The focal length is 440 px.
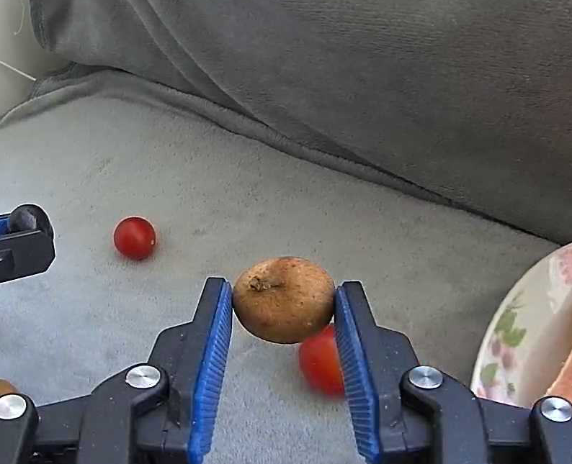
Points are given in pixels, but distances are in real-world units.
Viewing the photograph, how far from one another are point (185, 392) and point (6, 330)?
0.217m

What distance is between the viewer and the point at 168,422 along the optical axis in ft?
0.245

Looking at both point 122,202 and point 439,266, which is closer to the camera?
point 439,266

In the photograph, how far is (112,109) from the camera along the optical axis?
1.167 ft

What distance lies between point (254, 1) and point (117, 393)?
0.200m

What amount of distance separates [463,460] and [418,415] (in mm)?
16

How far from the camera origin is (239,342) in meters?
0.218

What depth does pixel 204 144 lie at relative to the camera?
31.4 cm

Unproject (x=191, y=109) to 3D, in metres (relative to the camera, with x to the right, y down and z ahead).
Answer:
(-0.076, -0.097, 0.341)

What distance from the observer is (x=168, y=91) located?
0.347 m

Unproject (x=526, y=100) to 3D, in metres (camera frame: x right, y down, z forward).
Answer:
(0.107, -0.055, 0.170)

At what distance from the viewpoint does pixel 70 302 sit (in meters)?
0.241

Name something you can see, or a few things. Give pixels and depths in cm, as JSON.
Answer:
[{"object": "plate", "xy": [512, 323], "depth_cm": 17.4}, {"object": "brown fruit", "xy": [284, 308], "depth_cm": 11.9}]

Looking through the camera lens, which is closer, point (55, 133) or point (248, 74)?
point (248, 74)

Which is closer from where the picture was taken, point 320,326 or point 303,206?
point 320,326

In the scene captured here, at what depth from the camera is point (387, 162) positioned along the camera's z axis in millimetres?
256

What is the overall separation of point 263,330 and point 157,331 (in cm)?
12.4

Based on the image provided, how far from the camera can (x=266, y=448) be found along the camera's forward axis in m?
0.182
